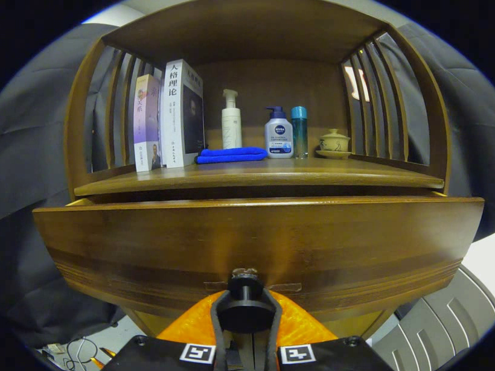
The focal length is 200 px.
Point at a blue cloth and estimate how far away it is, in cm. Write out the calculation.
Location: (242, 154)
Endpoints: (196, 157), (267, 152)
Size in the image = sqrt((267 - 196)^2 + (157 - 152)^2) = 71 px
Actual size: about 13.6 cm
Distance = focal length * actual size / size in the image = 200 * 13.6 / 71 = 38.3 cm
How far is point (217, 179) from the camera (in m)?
0.20
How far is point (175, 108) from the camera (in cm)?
29.0
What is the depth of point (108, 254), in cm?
15.4
